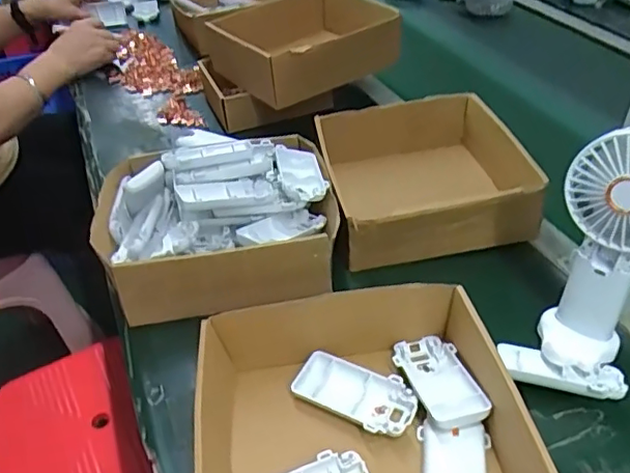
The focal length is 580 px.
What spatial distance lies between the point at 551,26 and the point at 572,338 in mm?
884

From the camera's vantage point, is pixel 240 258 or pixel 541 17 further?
pixel 541 17

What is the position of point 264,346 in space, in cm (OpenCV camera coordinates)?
(-4.2, 9.1, 47.9)

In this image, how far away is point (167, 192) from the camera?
2.045 feet

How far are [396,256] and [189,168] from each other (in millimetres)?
228

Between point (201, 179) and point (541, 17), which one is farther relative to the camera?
point (541, 17)

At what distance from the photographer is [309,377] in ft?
1.557

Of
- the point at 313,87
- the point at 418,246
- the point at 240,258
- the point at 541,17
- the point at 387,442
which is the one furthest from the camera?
the point at 541,17

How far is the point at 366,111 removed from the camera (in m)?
0.687

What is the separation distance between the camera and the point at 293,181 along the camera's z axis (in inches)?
22.93

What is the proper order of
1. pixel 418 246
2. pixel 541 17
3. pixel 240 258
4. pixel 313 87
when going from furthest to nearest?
pixel 541 17 > pixel 313 87 > pixel 418 246 > pixel 240 258

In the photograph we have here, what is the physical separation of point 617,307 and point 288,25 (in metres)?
0.651

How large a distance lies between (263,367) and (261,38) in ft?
1.982

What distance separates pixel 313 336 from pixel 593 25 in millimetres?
1019

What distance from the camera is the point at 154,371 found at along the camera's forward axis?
50.3 centimetres

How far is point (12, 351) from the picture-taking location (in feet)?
5.115

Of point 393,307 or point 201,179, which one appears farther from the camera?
point 201,179

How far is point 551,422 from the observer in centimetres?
44.4

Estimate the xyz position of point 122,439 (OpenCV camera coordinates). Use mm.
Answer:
(-254, 268, 765)

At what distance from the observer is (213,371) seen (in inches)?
18.70

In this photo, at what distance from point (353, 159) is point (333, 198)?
0.170m

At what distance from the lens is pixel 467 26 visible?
3.807 ft

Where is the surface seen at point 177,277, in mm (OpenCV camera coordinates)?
(-123, 37, 519)
